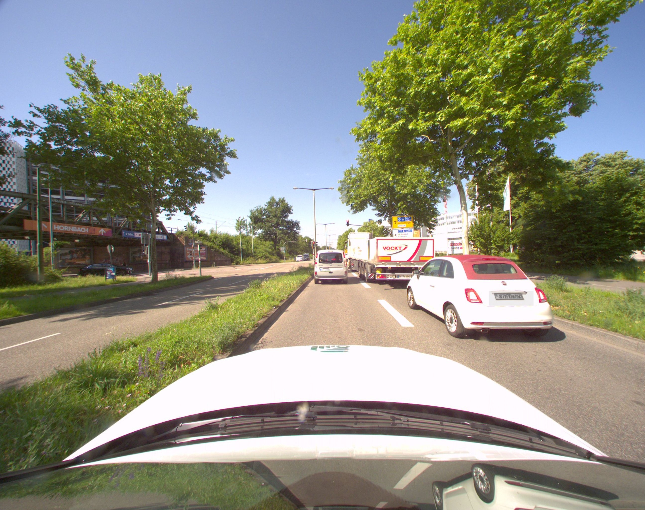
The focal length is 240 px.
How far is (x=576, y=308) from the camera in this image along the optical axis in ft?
17.2

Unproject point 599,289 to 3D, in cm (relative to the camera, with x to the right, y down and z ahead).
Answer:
(878, 114, 777)

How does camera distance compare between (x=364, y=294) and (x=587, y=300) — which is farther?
(x=364, y=294)

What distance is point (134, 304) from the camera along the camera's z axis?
361 inches

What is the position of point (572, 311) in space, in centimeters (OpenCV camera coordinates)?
(519, 120, 510)

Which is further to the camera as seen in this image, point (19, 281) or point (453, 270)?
point (19, 281)

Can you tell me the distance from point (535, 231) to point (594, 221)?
2.58m

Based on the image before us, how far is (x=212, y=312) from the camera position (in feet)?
18.8

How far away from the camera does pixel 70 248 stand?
37.6m

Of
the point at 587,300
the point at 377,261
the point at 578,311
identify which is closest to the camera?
the point at 578,311

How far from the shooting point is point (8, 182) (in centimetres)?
1239

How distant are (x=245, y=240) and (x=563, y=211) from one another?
61.2 meters

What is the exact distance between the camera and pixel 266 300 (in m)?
6.74

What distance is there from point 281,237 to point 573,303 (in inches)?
2871

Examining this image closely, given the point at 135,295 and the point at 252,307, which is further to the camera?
the point at 135,295

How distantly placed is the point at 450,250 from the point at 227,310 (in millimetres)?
39765

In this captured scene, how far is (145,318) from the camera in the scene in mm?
6612

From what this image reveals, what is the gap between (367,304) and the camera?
7.18 meters

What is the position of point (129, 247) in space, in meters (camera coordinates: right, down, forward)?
(-33.67, -0.94, 41.10)

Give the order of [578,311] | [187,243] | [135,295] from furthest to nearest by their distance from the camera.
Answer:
[187,243] → [135,295] → [578,311]

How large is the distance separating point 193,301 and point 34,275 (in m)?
17.8

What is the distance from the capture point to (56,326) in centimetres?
639

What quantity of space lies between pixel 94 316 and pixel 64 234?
30266mm
